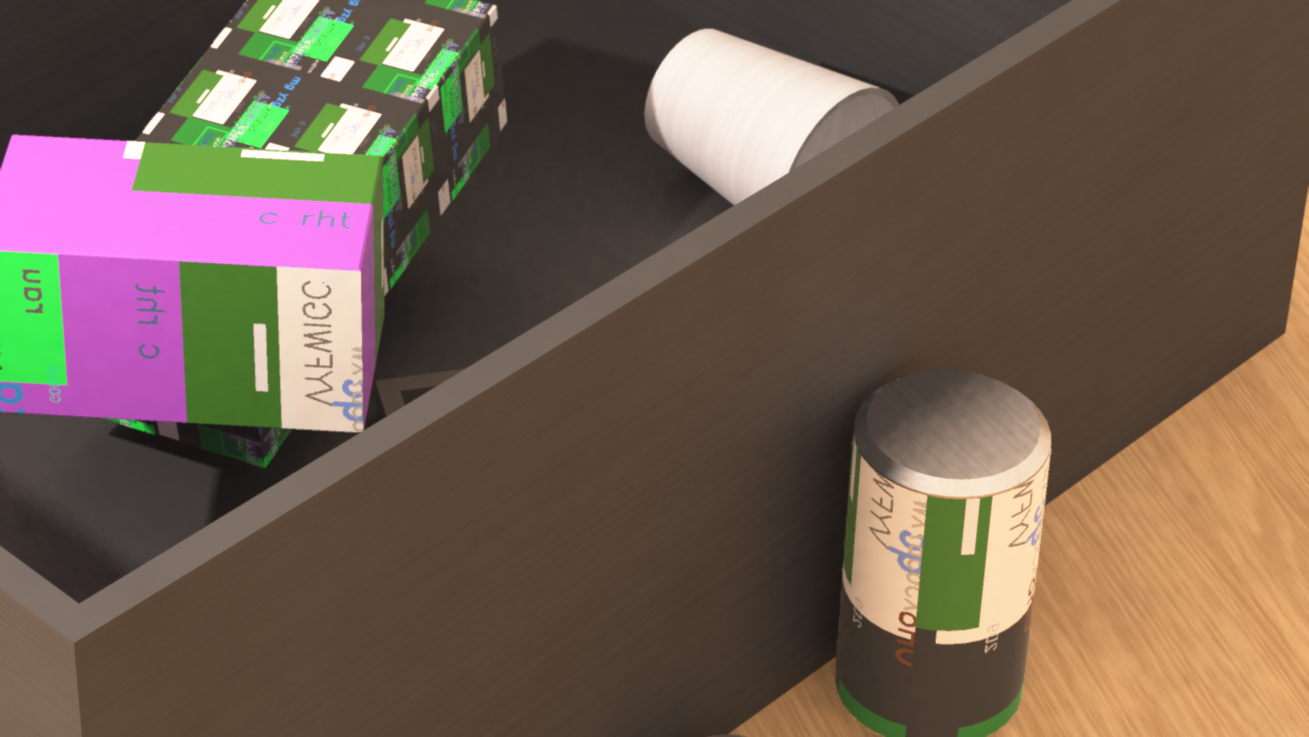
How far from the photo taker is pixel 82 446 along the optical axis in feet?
4.898

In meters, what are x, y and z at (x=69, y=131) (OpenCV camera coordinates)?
(-0.232, -0.094, 1.581)

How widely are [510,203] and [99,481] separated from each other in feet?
0.763

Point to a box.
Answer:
[190,282]

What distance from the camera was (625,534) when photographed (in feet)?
4.182

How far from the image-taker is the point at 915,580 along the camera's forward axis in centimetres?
133.1

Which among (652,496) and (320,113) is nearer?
(652,496)

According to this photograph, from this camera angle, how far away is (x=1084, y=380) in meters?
1.463

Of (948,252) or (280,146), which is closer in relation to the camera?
(948,252)

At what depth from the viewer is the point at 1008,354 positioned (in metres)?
1.411

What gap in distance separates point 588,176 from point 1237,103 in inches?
11.93

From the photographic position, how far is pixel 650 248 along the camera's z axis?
5.249 ft

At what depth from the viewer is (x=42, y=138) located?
1372 mm

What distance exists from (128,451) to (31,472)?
0.122ft

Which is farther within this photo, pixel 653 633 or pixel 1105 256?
pixel 1105 256

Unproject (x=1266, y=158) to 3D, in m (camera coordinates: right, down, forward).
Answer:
(0.229, -0.079, 1.491)

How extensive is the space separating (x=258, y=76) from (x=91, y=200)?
0.170 m

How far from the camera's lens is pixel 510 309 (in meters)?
1.566
